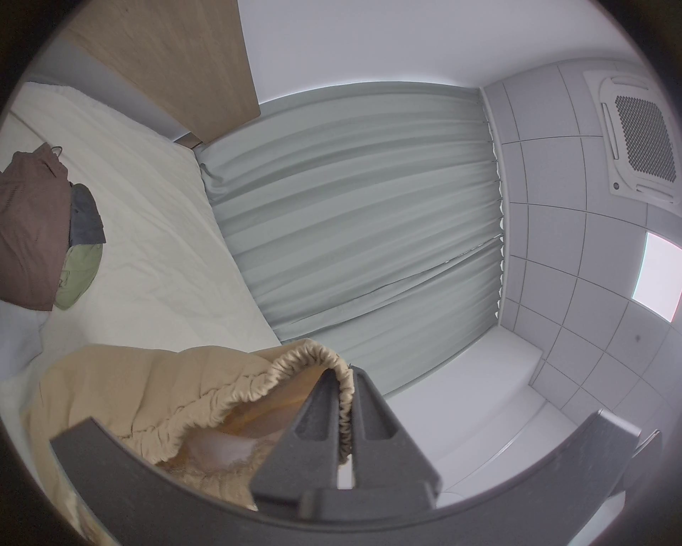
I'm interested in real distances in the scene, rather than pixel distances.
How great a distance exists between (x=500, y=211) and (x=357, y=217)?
1.697m

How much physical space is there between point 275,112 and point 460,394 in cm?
295.9

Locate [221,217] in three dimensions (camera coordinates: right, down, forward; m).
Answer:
(-0.761, -0.359, 1.017)

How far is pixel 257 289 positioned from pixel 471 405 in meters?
2.362

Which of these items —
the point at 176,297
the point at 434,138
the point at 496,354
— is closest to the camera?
the point at 176,297

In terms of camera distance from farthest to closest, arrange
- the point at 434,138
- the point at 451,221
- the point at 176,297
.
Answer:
the point at 451,221
the point at 434,138
the point at 176,297

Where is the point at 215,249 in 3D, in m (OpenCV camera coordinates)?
(-0.673, -0.130, 0.869)

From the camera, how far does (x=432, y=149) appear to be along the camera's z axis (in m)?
1.167

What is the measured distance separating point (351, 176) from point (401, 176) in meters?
0.373

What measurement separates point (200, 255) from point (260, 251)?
0.463 metres

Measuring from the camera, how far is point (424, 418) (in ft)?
4.958

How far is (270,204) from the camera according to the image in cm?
107.7

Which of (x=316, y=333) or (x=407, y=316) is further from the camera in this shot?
(x=407, y=316)

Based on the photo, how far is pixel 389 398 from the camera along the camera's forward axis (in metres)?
1.802

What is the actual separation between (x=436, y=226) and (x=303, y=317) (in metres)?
1.295

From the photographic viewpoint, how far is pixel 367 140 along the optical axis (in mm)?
1054

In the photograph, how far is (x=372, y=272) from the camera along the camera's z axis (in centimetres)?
138.7

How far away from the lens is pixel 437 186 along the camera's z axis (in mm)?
1282

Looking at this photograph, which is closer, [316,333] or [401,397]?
[316,333]

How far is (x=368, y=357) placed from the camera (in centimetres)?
158.9

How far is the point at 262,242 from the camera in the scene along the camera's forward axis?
113.1cm

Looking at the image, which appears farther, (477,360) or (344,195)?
(477,360)

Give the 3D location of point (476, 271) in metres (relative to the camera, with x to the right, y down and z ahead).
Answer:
(1.423, -0.022, 1.663)
